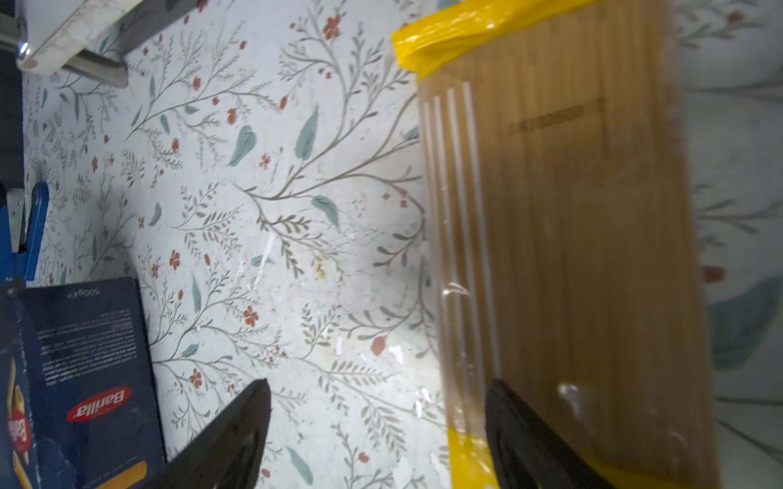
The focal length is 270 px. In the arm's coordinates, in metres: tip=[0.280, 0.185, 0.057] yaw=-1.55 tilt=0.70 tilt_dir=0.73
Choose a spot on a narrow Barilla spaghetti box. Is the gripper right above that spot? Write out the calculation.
Narrow Barilla spaghetti box: pixel (80, 353)
Going straight down, the gripper lands at: (420, 351)
Gap right in the picture ≈ -0.271 m
Gap up in the picture ≈ -0.031 m
Picture right, in the arm's axes = (cos(yaw), sin(yaw)) = (cos(-1.55), sin(-1.55)) = (0.021, -1.000)
Picture up, in the arm's axes = (-sin(yaw), cos(yaw)) = (1.000, 0.021)
Move = gap right · picture right + gap up · picture up = -0.271 · (0.021, -1.000) + (-0.031) · (1.000, 0.021) = (-0.037, 0.270) m
New position = tip + move = (0.280, 0.185) + (-0.037, 0.270) = (0.243, 0.455) m
Distance to move = √((-0.037)² + 0.270²) = 0.273 m
Lined up (within 0.02 m)? 0.273 ≥ 0.02, so no
